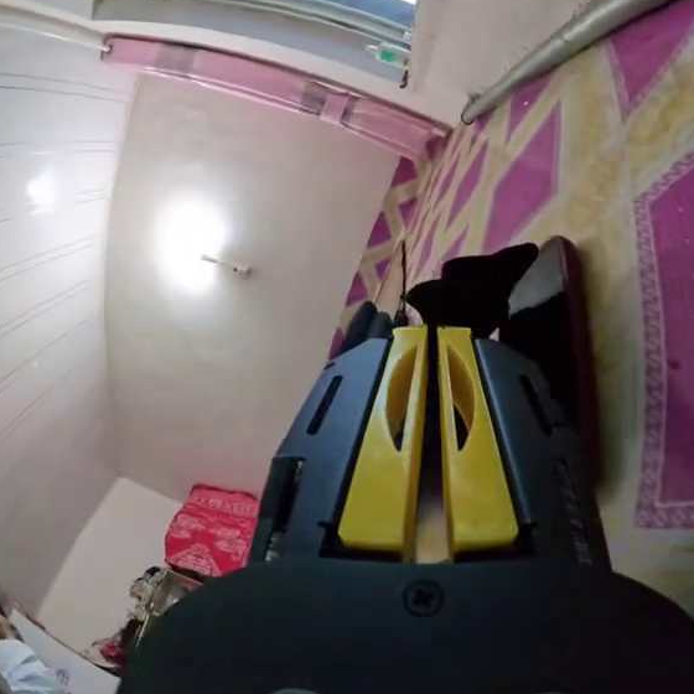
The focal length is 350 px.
From where the picture was taken, the spot at pixel (x=319, y=207) is about 2.16 m away.
The camera is separated from the spot at pixel (x=307, y=196) by 2.13 m.
Checking the spot at pixel (x=141, y=413) against the spot at pixel (x=259, y=122), the one with less depth is the spot at pixel (x=259, y=122).
The nearer to the camera, of the spot at pixel (x=131, y=341) and the spot at pixel (x=155, y=134), is the spot at pixel (x=155, y=134).
Looking through the camera, the spot at pixel (x=276, y=66) is about 1.40 m away.
